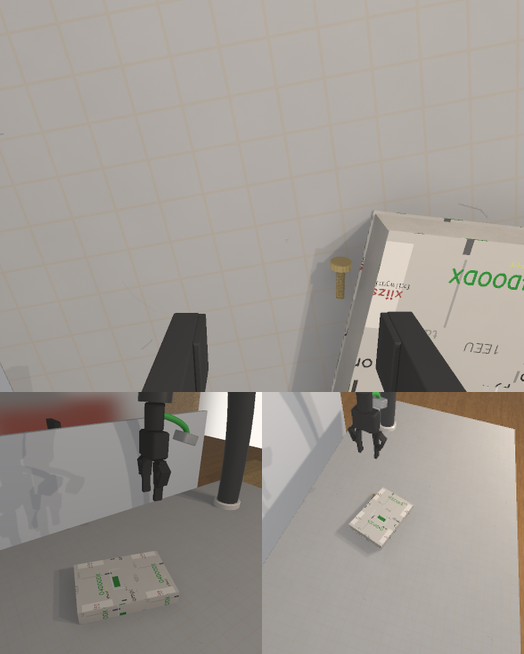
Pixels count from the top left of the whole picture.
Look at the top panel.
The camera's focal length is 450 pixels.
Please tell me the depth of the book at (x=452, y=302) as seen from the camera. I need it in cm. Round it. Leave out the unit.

28

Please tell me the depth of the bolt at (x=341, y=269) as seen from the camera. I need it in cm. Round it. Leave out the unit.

29

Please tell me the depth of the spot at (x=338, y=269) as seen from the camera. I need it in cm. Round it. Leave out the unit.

29

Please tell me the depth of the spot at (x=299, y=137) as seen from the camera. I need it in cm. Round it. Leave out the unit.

27

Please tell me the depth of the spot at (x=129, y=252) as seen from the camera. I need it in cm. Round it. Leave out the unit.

29

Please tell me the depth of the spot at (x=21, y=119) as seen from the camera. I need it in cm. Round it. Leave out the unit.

26

